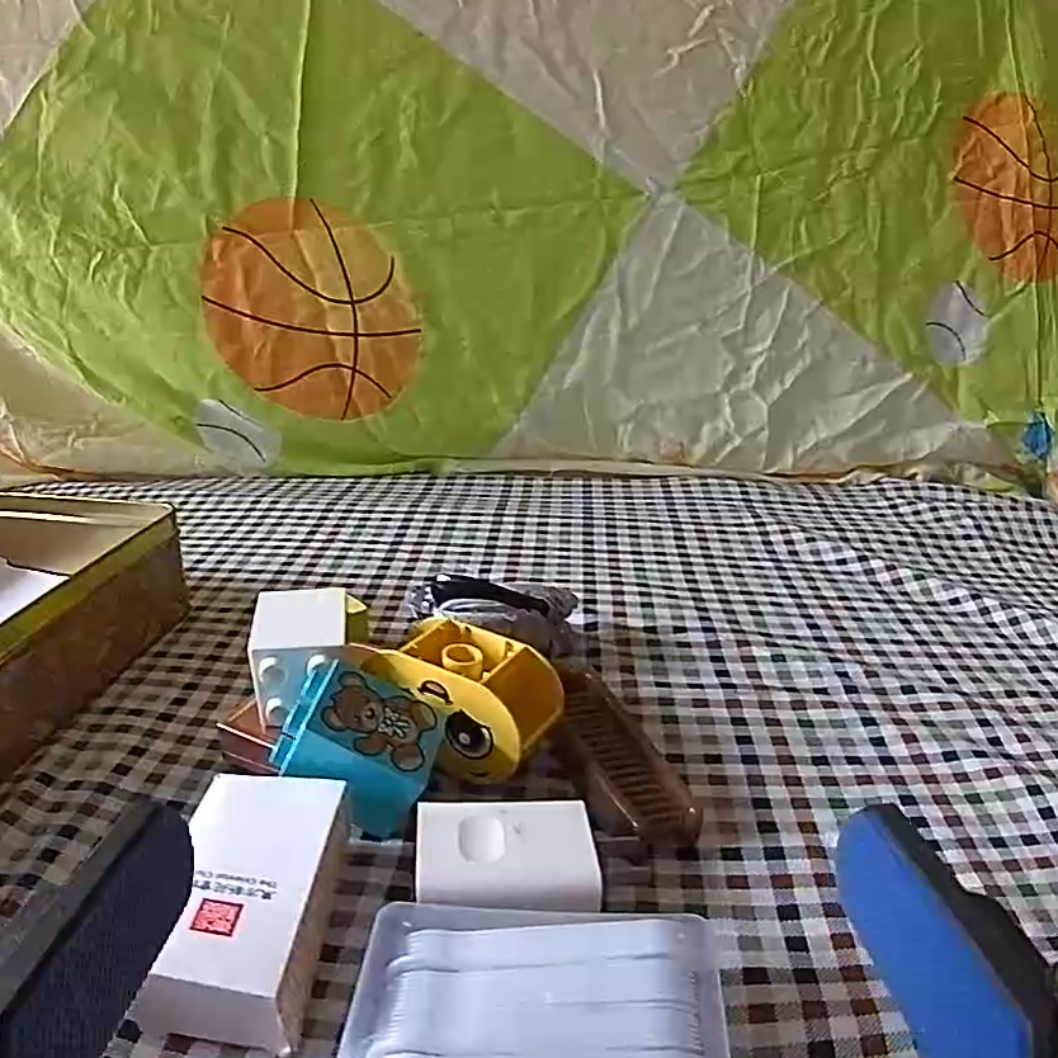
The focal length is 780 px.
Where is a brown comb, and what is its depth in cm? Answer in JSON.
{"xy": [632, 777], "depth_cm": 23.6}
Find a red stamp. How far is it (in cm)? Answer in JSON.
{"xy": [215, 920], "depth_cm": 15.8}
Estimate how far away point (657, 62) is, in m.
0.437
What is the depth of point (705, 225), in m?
0.483
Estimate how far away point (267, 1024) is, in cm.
14.5
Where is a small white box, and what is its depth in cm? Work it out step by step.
Location: (505, 853)
Edge pixels: (414, 853), (597, 857)
Apparent size = √((597 − 414)² + (857 − 853)²) = 183 px
Real size ≈ 4.7 cm
Depth = focal length × real size ÷ apparent size = 780 × 4.7 ÷ 183 = 20.0 cm
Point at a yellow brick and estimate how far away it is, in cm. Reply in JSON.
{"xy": [492, 688], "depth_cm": 23.4}
